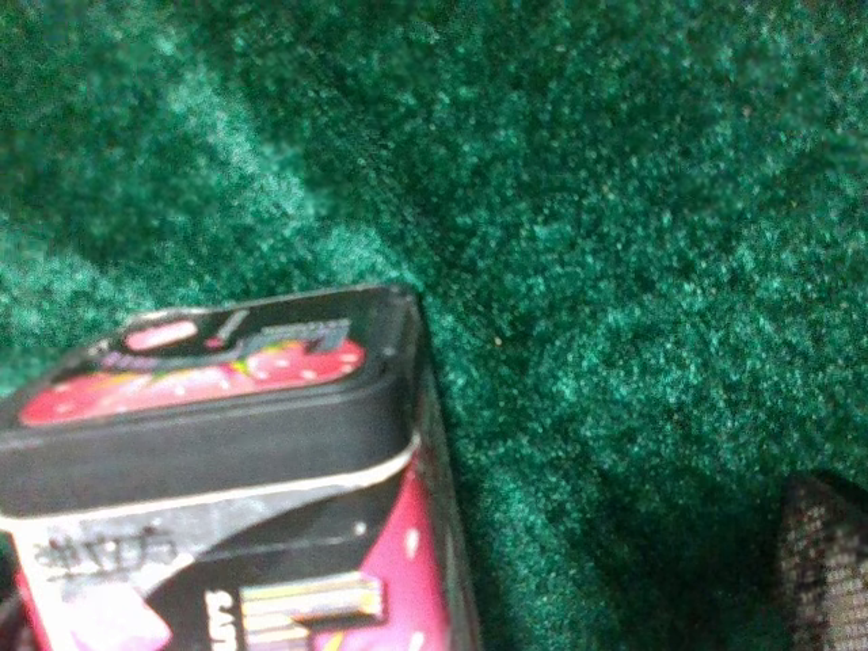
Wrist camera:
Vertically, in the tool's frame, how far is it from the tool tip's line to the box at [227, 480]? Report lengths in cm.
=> 3.2 up
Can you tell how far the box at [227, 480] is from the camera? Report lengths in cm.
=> 7.5
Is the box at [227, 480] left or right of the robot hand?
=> left
